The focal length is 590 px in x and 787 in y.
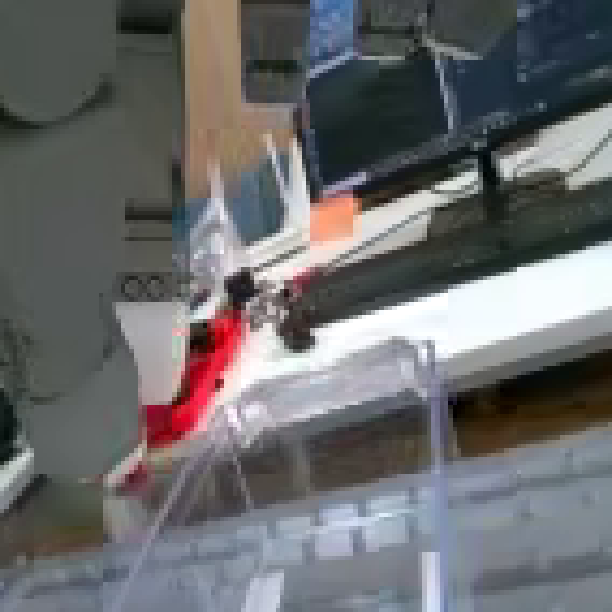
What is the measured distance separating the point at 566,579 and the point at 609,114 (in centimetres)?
103.1

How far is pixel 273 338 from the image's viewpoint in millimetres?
825

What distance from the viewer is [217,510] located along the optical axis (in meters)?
0.28

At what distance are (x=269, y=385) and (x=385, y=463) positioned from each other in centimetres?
6.1

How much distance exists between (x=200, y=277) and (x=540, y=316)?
65.4 centimetres

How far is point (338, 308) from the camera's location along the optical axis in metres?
0.80

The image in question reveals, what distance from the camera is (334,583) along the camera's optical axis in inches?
10.40

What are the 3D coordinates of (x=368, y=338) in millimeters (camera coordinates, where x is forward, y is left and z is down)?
(707, -72, 28)

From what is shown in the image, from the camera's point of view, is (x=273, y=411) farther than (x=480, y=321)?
No

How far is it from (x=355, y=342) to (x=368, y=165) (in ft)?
1.08

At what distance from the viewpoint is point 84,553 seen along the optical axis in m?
0.36

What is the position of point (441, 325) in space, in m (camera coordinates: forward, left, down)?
(0.663, -0.146, 0.015)

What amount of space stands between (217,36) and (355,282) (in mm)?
1944

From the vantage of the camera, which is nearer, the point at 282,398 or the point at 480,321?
the point at 282,398

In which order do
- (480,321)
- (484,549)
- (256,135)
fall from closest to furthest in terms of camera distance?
(484,549) → (480,321) → (256,135)

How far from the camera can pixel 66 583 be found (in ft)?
1.13

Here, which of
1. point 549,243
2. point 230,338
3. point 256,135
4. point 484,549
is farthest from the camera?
point 256,135

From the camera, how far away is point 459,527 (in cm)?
26.9

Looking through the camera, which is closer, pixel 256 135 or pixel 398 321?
pixel 398 321

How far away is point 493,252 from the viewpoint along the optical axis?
73.7cm

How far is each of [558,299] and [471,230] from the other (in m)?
0.24

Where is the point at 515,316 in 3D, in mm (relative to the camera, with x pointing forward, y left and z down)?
(609, -206, 7)

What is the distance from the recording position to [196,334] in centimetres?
86.3
